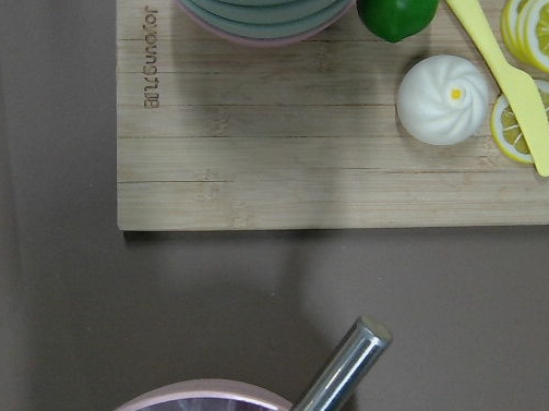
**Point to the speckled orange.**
I can't answer that: there isn't a speckled orange in the photo.

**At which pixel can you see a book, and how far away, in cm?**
I don't see a book.

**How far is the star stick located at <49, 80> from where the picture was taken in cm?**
I can't tell, because I don't see any star stick.

